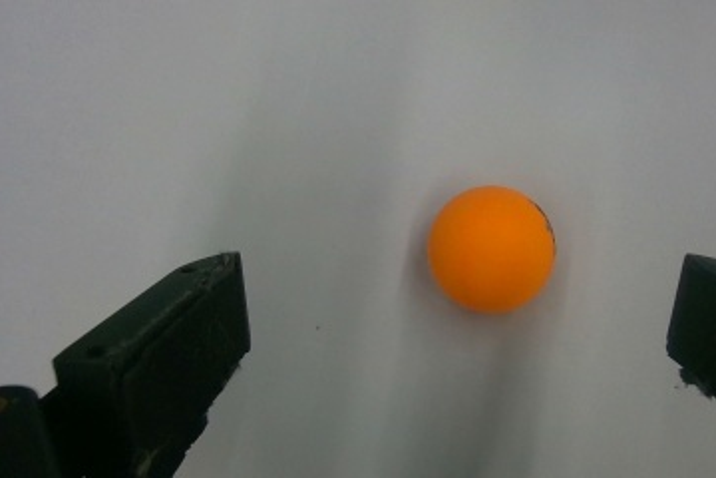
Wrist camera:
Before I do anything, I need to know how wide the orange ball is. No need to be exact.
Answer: 4 centimeters
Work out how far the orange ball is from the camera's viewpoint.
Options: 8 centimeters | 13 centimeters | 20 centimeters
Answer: 13 centimeters
